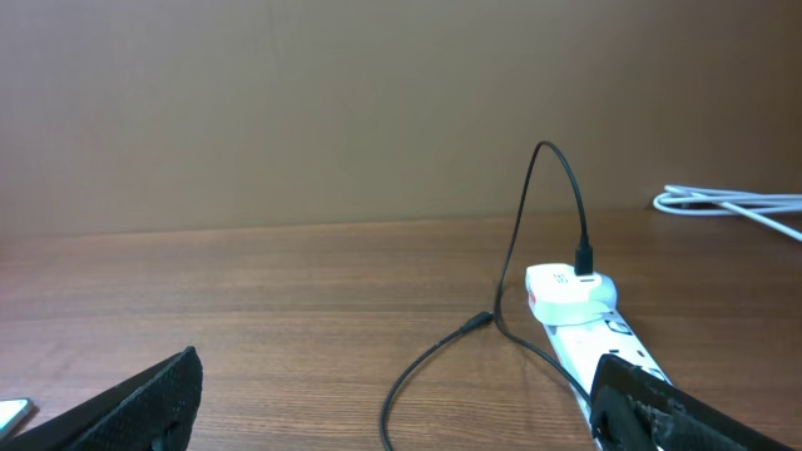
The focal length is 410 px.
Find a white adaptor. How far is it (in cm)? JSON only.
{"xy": [572, 300], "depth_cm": 33.1}
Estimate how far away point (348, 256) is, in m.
0.55
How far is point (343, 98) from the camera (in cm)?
57.1
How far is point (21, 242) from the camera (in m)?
0.71
